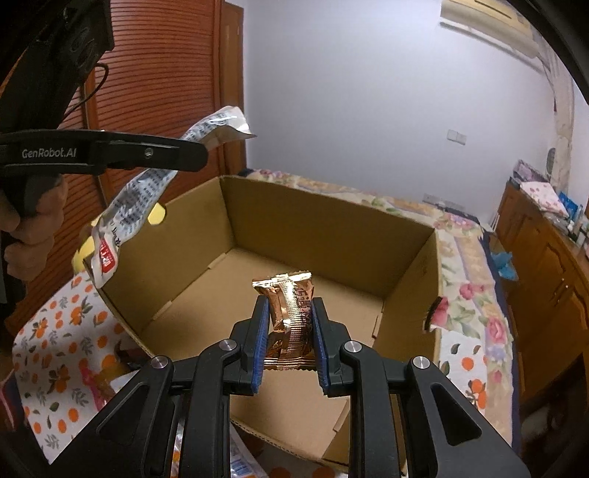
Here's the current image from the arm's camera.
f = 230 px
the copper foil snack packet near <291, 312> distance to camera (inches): 4
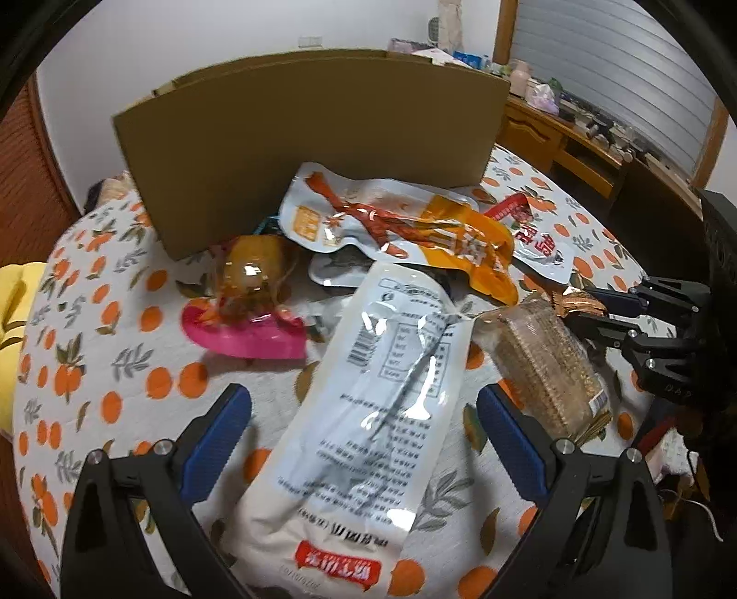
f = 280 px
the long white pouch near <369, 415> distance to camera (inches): 4
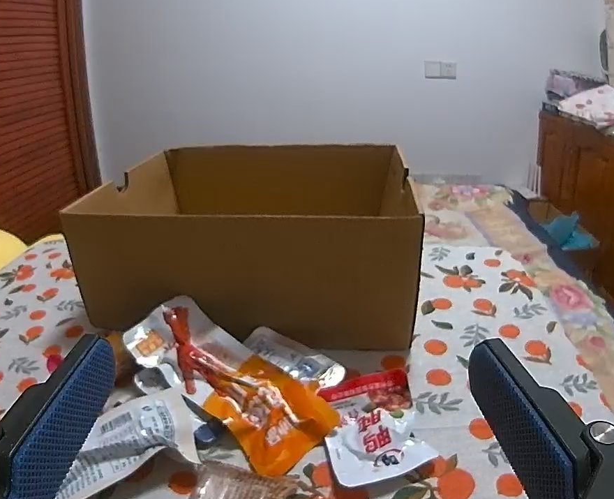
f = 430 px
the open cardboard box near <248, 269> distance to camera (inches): 13
